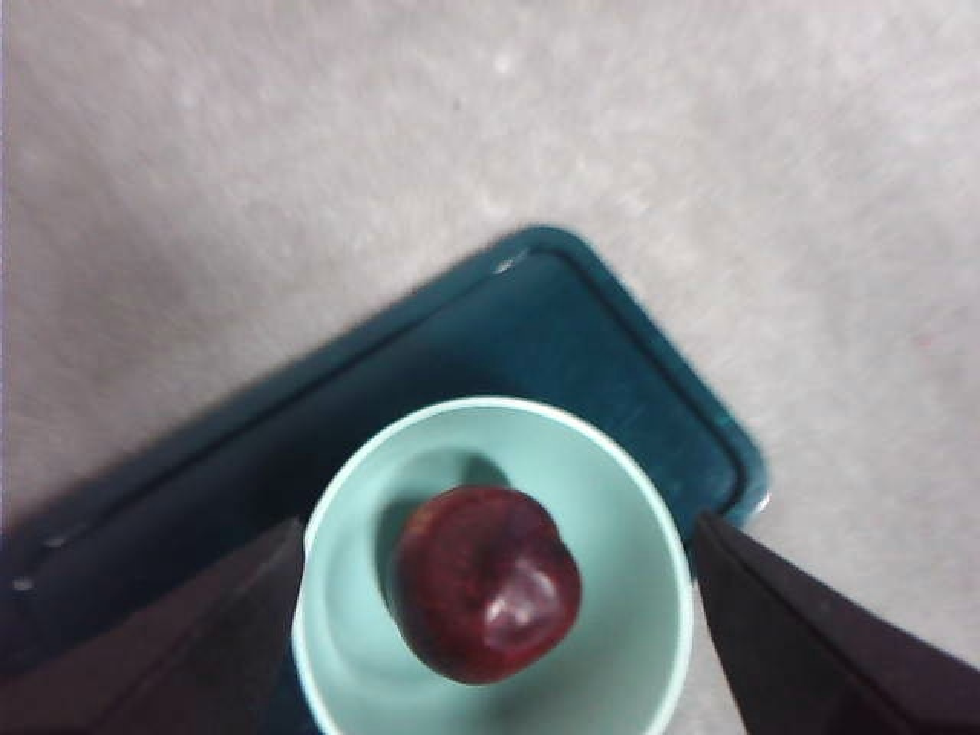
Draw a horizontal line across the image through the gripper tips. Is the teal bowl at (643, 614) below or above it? In the image, the teal bowl at (643, 614) is below the gripper tips.
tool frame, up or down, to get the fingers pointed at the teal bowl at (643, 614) In the end effector's frame, the vertical direction toward the teal bowl at (643, 614) is down.
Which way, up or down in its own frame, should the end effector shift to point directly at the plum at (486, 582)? To aim directly at the plum at (486, 582), the end effector must shift, in its own frame, down.
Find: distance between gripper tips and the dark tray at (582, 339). The distance from the fingertips to the dark tray at (582, 339) is 196 mm.
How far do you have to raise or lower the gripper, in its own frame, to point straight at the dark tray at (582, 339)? In the gripper's frame, the vertical correction needed to align with the dark tray at (582, 339) is 26 mm down.
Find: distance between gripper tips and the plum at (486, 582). The distance from the fingertips to the plum at (486, 582) is 95 mm.
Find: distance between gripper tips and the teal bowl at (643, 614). The distance from the fingertips to the teal bowl at (643, 614) is 129 mm.
